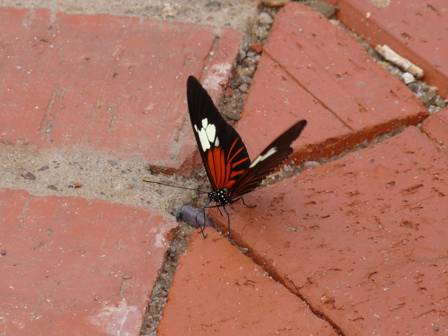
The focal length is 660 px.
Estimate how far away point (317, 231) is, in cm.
28.9
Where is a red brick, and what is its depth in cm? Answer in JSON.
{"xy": [322, 89], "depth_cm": 32.9}
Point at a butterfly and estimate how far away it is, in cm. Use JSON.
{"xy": [231, 151], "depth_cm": 30.4}
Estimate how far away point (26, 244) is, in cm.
27.9
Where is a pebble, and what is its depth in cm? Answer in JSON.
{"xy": [192, 217], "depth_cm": 29.4}
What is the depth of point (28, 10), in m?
0.342
